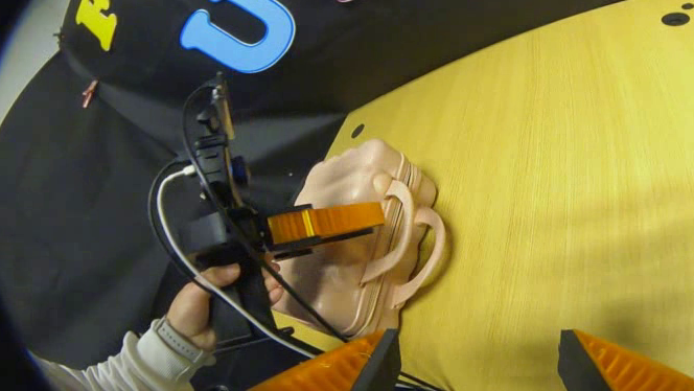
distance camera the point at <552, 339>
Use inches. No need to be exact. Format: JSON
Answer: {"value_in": 11}
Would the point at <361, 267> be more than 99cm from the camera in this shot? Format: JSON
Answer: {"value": false}
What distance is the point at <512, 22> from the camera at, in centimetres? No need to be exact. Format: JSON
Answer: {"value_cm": 55}
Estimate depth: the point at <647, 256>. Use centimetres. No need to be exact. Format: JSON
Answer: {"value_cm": 23}
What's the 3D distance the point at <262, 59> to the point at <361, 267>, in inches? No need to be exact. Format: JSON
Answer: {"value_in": 26}
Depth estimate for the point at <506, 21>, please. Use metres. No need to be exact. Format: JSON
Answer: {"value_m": 0.55}
